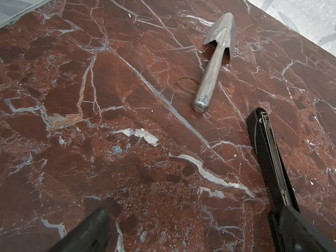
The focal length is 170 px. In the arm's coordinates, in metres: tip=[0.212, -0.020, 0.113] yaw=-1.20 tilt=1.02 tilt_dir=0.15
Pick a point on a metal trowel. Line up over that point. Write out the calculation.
Metal trowel: at (215, 62)
Spot straight below the gripper: (157, 221)
Offset right in the picture: about 0.070 m
Offset up in the picture: about 0.212 m
Picture right, in the arm's axes = (cos(yaw), sin(yaw)) = (cos(-1.20), sin(-1.20)) = (0.362, -0.932)
Picture up, in the arm's axes = (-sin(yaw), cos(yaw)) = (0.932, 0.362)
Move = offset right * picture right + offset up * picture up = 0.070 * (0.362, -0.932) + 0.212 * (0.932, 0.362) = (0.223, 0.012) m
Target = tip + move = (0.212, -0.020) + (0.223, 0.012) = (0.435, -0.008) m
Length of the move = sqrt(0.223^2 + 0.012^2) = 0.223 m
Lined up before moving (within 0.02 m)? 0.223 >= 0.02, so no
